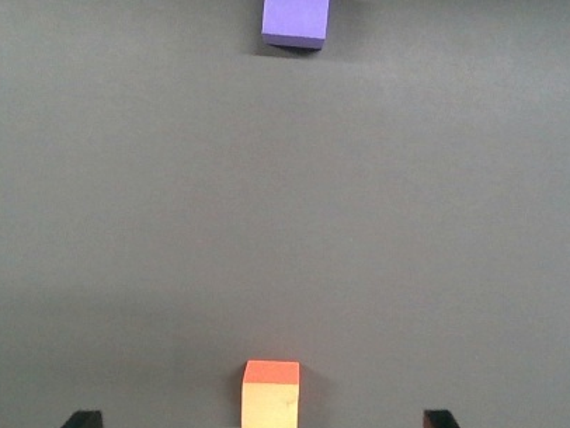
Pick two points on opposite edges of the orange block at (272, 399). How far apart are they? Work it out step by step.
True size ≈ 6.3 cm
Endpoints: (240, 398), (299, 400)
Size in the image = √((299 − 240)² + (400 − 398)²) = 59 px
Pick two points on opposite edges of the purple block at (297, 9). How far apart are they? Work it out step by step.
True size ≈ 6.4 cm
Endpoints: (262, 6), (329, 12)
Size in the image = √((329 − 262)² + (12 − 6)²) = 67 px
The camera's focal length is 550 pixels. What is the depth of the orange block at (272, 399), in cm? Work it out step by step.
Depth = focal length × true size / size in the image = 550 × 6.3 / 59 = 58.7 cm
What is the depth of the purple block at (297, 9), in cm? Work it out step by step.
Depth = focal length × true size / size in the image = 550 × 6.4 / 67 = 52.5 cm
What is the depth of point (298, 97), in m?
0.58
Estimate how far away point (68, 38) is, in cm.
57.8
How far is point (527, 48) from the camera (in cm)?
57.0
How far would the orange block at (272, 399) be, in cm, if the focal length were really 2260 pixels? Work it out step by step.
Depth = focal length × true size / size in the image = 2260 × 6.3 / 59 = 241.3 cm
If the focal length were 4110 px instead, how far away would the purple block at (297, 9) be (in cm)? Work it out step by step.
Depth = focal length × true size / size in the image = 4110 × 6.4 / 67 = 392.6 cm
